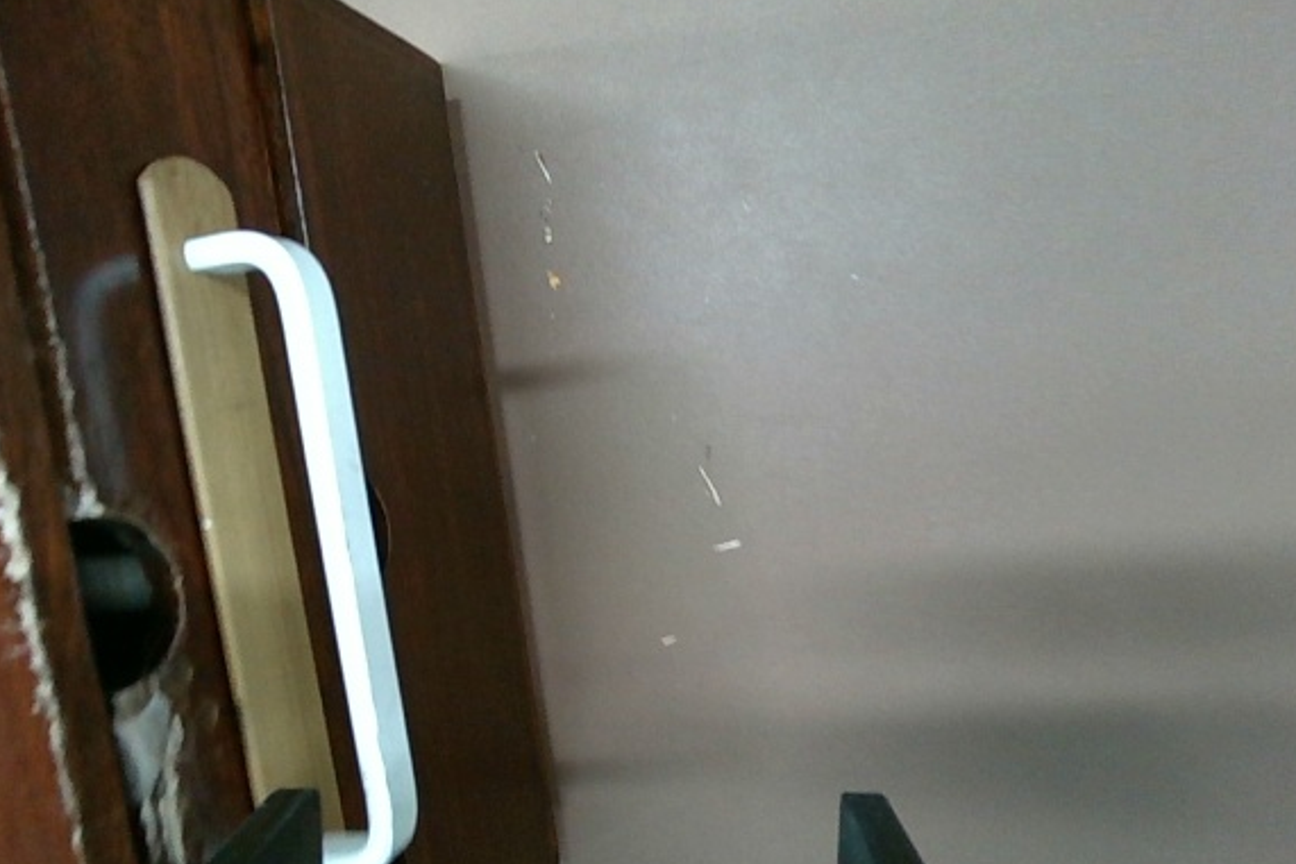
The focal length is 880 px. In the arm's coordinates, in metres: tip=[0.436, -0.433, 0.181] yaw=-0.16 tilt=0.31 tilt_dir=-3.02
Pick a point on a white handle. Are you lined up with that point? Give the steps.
White handle: pixel (355, 856)
Spot straight below the gripper: (754, 558)
Error right in the picture: about -0.073 m
Error up in the picture: about -0.039 m
Picture right, in the arm's axes = (cos(yaw), sin(yaw)) = (cos(-0.16), sin(-0.16)) = (0.987, -0.159)
Picture up, in the arm's axes = (-sin(yaw), cos(yaw)) = (0.159, 0.987)
Move = error right * picture right + error up * picture up = -0.073 * (0.987, -0.159) + (-0.039) * (0.159, 0.987) = (-0.078, -0.027) m
Target = tip + move = (0.436, -0.433) + (-0.078, -0.027) = (0.358, -0.460) m
Distance to move = sqrt((-0.078)^2 + (-0.027)^2) = 0.083 m
Lined up (within 0.02 m)? 0.083 >= 0.02, so no
